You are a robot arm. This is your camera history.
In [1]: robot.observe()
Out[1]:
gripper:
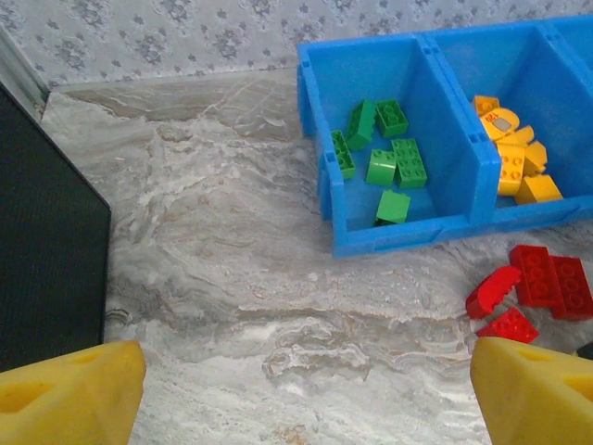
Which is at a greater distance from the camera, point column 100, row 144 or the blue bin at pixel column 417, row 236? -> point column 100, row 144
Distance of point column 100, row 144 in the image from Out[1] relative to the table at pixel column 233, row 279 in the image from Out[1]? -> 281 mm
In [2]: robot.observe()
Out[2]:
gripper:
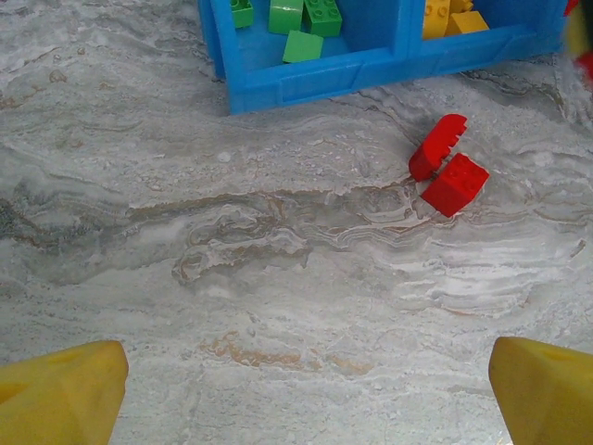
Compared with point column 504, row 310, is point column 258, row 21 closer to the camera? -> no
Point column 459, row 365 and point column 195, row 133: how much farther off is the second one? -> 43 mm
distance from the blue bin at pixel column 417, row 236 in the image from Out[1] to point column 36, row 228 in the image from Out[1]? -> 339 mm
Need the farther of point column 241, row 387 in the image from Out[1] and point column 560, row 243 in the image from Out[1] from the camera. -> point column 560, row 243 in the image from Out[1]
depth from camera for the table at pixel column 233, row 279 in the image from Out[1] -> 401 mm
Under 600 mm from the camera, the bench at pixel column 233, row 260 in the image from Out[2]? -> yes
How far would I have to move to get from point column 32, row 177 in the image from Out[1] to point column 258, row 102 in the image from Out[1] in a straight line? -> 323 mm
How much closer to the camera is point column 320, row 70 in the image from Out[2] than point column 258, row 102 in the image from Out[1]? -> 253 mm
